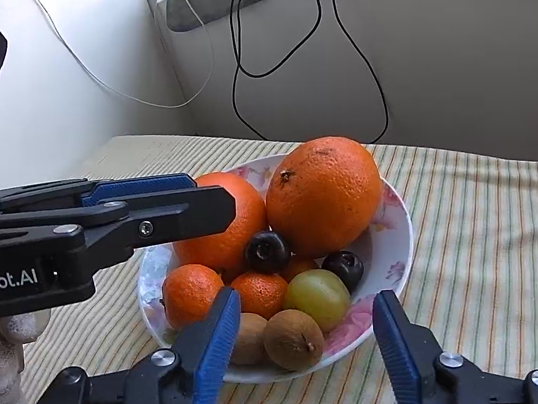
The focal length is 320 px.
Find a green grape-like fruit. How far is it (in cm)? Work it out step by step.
Position in the image: (318, 298)
Opposite edges: (291, 280), (345, 315)
Span in the image = √((345 − 291)² + (315 − 280)²) = 64 px
Physical span ≈ 3.1 cm
Distance from the camera = focal length × physical span / span in the image = 320 × 3.1 / 64 = 15.5 cm
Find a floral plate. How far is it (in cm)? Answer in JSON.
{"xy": [398, 219], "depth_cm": 18.8}
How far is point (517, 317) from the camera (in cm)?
15.2
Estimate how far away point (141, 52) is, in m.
0.514
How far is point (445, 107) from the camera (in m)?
0.434
